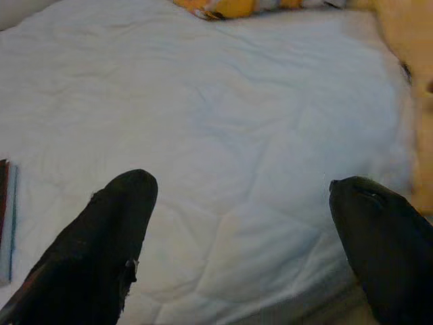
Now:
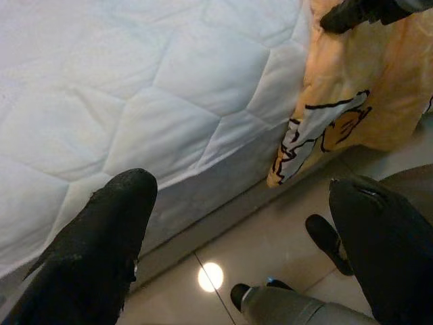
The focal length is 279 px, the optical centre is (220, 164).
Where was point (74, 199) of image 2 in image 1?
[166, 323]
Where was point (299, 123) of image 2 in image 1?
hidden
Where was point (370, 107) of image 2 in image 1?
out of view
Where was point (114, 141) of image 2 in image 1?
[209, 259]
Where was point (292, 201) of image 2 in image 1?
hidden
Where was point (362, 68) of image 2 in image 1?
out of view
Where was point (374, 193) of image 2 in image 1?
on the gripper
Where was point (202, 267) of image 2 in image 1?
out of view
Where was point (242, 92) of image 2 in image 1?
hidden
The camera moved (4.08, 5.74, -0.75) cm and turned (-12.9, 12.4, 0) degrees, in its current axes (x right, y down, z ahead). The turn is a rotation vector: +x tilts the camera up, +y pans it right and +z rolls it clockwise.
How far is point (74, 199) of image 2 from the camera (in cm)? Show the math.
Same point in image 1: (166, 323)
Lens distortion: small
With the camera's turn undone = (166, 323) rotated by (12.9, -12.4, 0) degrees = (108, 255)
Shift in y = 255 − 199 = 56 px
Pixels from centre = 255 − 164 = 91 px
Depth = (focal length × move down − pixels from centre × move ahead) ÷ shift = (279 × 5.74 − 91 × (-0.75)) ÷ 56 = (1601.46 − (-68.25)) ÷ 56 = 1669.71 ÷ 56 = 29.8 cm
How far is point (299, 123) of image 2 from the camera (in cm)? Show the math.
Same point in image 1: hidden, so can't triangulate
Estimated depth ≈ 38.8 cm
